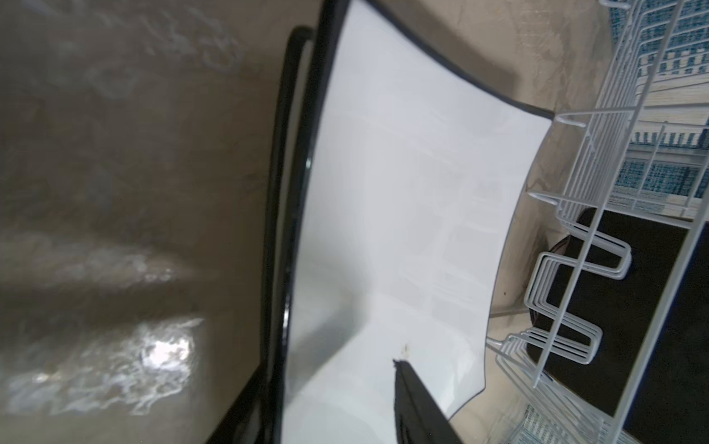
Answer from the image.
Report the depth value at the point at (407, 396). The camera is 0.079 m from the point at (407, 396).
Need to know the nearer one: the point at (599, 9) or the point at (441, 135). The closer one is the point at (441, 135).
depth from camera for the point at (65, 58) 0.059 m or so.
